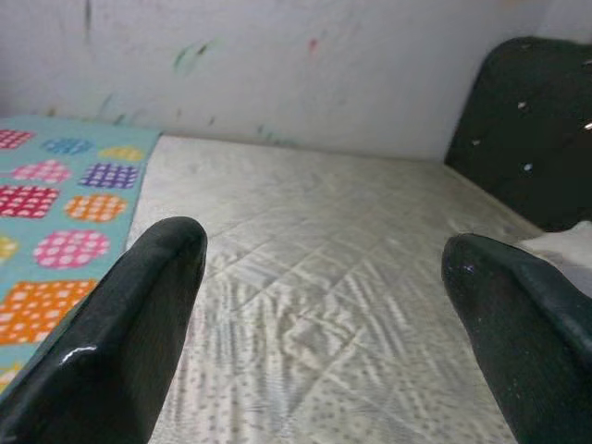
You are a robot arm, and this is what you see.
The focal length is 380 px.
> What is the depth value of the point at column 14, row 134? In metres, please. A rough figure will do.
Approximately 1.07 metres.
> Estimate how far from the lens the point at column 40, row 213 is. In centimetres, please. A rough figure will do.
Estimated at 80 centimetres.
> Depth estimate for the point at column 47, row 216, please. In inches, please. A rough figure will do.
Approximately 31 inches.
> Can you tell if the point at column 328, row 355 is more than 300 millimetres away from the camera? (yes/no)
Yes.
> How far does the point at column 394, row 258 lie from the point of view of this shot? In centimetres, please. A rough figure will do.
Roughly 91 centimetres.
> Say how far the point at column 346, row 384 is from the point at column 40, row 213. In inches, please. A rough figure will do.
It comes to 28 inches.
